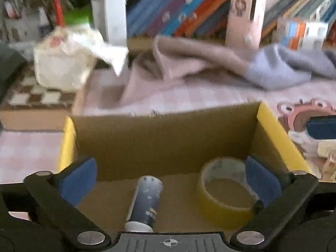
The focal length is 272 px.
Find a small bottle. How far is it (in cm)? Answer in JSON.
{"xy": [145, 204], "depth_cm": 29.3}
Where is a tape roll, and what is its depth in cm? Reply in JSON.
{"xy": [226, 193], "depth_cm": 33.9}
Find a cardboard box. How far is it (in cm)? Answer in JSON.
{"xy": [167, 133], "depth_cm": 31.9}
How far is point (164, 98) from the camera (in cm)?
52.7
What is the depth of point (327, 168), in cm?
36.6
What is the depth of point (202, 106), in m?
0.510
